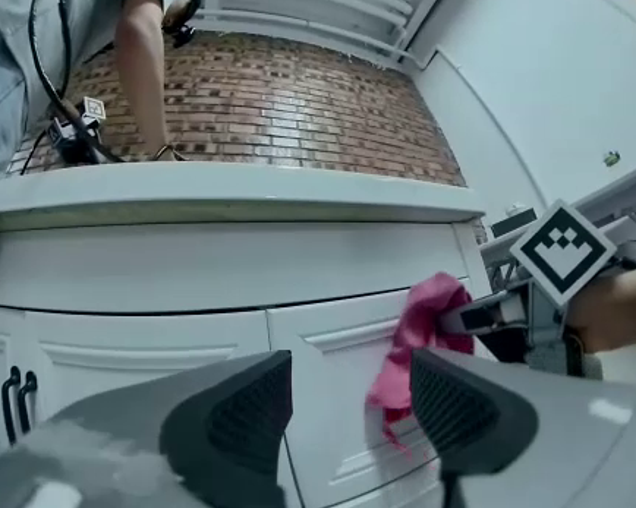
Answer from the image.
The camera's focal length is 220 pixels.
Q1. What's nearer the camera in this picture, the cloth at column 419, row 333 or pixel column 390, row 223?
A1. the cloth at column 419, row 333

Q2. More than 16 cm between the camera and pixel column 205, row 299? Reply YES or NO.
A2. YES

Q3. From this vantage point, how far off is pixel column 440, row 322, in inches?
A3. 8.8 in

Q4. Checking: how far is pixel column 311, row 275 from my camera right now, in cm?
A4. 24.2 cm

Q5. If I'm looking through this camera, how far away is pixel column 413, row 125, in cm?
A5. 119.9 cm

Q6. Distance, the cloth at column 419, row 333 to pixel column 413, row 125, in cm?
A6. 143.1 cm

